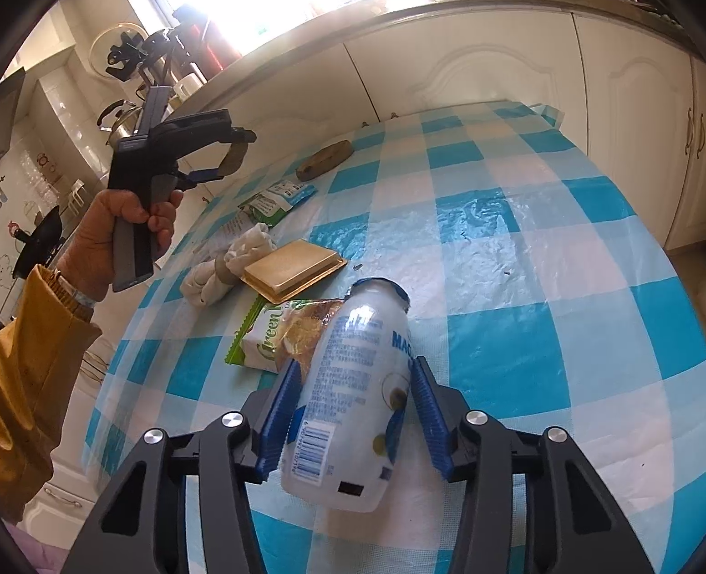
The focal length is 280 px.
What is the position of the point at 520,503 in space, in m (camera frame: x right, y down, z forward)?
(0.064, 0.082, 0.068)

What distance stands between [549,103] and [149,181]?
1.934 feet

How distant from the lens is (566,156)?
0.614 feet

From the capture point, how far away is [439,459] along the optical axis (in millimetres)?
69

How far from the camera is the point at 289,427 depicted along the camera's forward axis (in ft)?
0.29

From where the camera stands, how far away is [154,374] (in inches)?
8.50

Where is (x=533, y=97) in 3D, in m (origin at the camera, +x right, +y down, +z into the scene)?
(0.304, -0.326, 0.322)

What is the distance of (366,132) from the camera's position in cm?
40.3

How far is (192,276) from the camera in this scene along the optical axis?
21.5 centimetres

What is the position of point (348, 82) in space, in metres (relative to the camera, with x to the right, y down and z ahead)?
(-0.009, -0.333, 0.368)

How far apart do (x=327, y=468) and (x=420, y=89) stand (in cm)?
48.9

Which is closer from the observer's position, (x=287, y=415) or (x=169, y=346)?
(x=287, y=415)

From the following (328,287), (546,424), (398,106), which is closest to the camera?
(546,424)

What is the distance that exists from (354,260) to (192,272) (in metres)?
0.14

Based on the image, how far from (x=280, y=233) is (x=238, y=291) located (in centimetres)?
7.6

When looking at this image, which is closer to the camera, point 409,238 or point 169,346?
point 409,238

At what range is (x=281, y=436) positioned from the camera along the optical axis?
3.21 inches

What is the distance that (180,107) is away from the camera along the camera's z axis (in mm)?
375

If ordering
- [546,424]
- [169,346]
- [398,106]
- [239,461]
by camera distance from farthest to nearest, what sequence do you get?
[398,106] > [169,346] > [546,424] > [239,461]

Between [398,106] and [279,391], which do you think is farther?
[398,106]

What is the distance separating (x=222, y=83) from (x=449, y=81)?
1.239ft

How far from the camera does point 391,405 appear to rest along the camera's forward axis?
9.2 cm

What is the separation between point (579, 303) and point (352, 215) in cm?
19.0
